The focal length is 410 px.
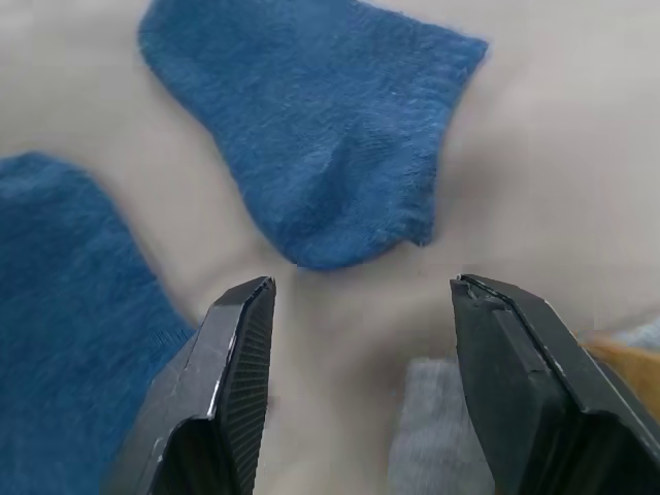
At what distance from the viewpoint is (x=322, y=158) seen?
0.114 m

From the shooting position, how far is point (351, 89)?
123 millimetres

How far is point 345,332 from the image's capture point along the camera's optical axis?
0.109 metres

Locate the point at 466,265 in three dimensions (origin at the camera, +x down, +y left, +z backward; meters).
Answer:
(0.005, -0.039, -0.110)

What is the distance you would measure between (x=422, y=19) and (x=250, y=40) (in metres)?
0.057

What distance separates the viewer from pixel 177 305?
11.4 centimetres

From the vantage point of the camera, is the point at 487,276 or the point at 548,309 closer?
the point at 548,309

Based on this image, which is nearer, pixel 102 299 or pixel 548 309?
pixel 548 309

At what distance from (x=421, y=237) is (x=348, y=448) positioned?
57 millimetres

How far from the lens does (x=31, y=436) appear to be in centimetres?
10.0

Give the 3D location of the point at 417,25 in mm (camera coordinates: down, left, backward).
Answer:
(-73, -30, -132)

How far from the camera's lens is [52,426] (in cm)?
10.0

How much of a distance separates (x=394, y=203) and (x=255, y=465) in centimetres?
6.9

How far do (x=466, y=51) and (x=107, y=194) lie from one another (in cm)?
12.3

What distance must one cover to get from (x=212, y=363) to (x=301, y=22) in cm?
11.5

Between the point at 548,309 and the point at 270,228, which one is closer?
the point at 548,309

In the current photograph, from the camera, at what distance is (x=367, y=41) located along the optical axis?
0.129 meters

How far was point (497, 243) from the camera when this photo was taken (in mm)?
113

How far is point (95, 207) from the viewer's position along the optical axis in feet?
0.416

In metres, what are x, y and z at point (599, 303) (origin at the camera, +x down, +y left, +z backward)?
(0.015, -0.072, -0.104)

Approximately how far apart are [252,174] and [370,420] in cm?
7.6
